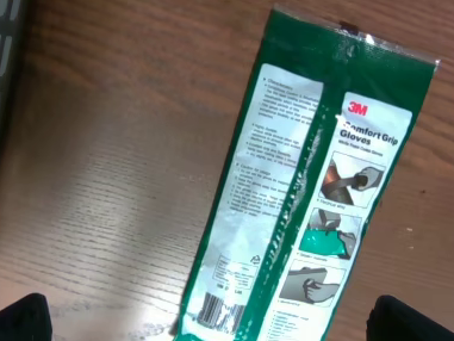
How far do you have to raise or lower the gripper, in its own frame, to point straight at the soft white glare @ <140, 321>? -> down by 202 mm
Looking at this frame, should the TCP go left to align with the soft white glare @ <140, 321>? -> yes
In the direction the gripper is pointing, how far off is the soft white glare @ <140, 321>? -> 191 mm
